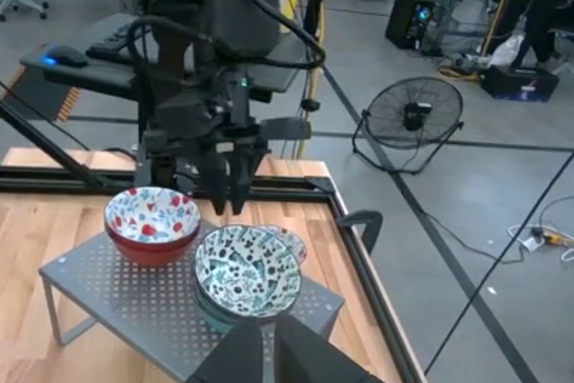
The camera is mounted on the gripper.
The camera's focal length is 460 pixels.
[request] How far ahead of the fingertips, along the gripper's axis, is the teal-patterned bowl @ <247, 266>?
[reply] 37.6 cm
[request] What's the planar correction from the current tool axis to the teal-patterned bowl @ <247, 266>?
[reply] 1.2 cm to the right; 13.4 cm down
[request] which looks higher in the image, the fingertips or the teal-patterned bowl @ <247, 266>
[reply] the teal-patterned bowl @ <247, 266>
